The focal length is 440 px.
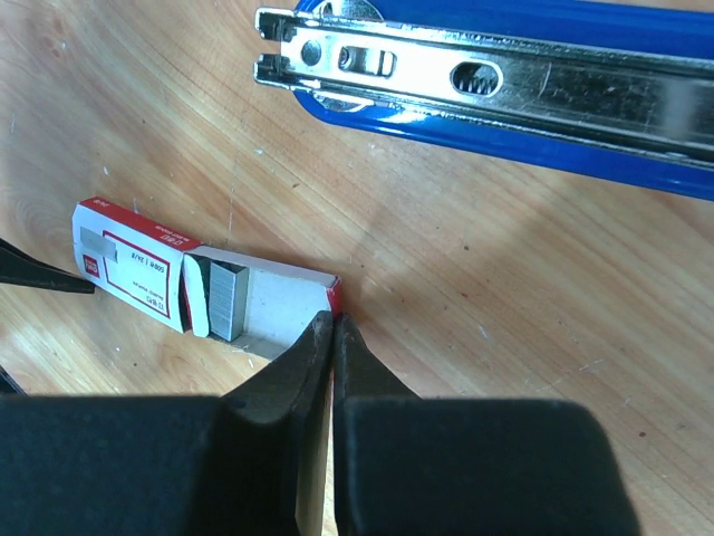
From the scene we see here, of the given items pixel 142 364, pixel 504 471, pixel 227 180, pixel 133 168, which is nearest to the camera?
pixel 504 471

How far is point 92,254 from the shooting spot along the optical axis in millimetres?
194

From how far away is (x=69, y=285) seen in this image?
206 mm

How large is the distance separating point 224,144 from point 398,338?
0.09 m

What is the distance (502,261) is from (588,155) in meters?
0.04

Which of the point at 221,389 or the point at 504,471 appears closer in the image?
the point at 504,471

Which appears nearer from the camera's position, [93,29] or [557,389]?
[557,389]

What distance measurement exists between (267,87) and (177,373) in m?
0.15

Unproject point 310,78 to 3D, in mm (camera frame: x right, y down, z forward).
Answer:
(-10, -43, 99)

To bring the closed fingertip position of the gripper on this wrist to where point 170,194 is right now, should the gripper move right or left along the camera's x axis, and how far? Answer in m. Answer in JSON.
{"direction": "left", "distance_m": 0.069}

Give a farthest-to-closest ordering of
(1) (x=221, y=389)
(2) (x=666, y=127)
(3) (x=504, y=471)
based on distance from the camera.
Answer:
(1) (x=221, y=389) → (2) (x=666, y=127) → (3) (x=504, y=471)

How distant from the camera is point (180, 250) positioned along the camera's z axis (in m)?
0.17

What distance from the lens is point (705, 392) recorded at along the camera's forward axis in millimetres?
109

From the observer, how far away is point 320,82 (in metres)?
0.10

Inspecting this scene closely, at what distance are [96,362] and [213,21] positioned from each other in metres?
0.21

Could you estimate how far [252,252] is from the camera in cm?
16.7

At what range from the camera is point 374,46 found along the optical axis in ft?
0.30

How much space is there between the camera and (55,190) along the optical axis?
0.713ft

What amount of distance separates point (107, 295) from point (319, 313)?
0.472ft

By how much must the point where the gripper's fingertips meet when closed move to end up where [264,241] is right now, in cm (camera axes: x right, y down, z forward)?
(-2.7, -2.8, 1.3)

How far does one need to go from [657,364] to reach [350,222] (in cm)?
9.4

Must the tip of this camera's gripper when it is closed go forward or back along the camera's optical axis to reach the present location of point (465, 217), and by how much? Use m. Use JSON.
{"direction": "back", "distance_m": 0.026}

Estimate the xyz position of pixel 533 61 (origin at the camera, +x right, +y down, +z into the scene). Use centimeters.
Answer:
(3.3, -3.7, 7.9)

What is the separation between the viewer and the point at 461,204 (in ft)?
0.40

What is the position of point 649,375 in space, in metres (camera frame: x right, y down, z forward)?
(0.078, 0.029, 0.114)

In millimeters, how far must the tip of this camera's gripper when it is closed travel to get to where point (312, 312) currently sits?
11

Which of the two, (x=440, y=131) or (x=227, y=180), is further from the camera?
(x=227, y=180)
